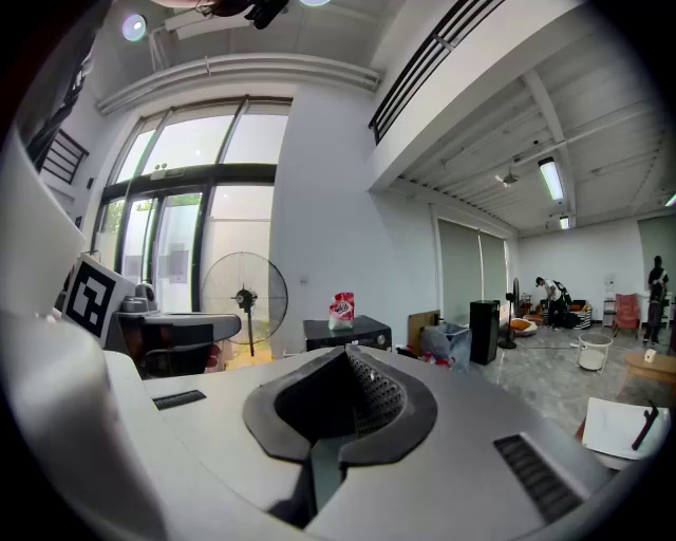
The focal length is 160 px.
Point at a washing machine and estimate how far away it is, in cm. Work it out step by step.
Pixel: (348, 334)
Opposite edges: (304, 334), (391, 331)
Apparent size = sqrt((391 - 304)^2 + (334 - 331)^2) = 87 px
Real size: about 59.5 cm
Depth = focal length * real size / apparent size = 160 * 59.5 / 87 = 109.4 cm
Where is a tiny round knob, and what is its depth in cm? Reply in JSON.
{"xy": [381, 339], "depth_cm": 102.8}
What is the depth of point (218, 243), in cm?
167.9
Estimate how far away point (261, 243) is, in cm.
183.6
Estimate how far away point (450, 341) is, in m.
1.58
